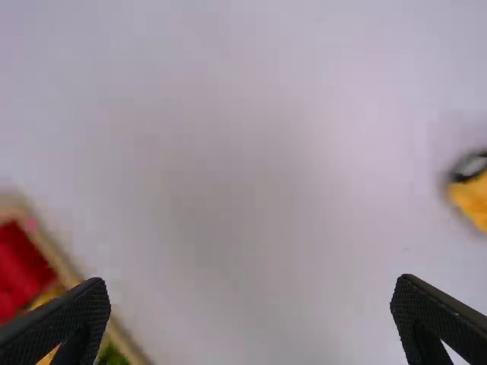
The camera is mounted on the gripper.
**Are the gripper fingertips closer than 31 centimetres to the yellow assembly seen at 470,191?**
yes

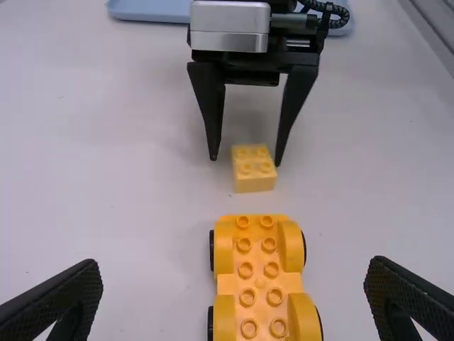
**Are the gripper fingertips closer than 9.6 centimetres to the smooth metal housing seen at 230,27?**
no

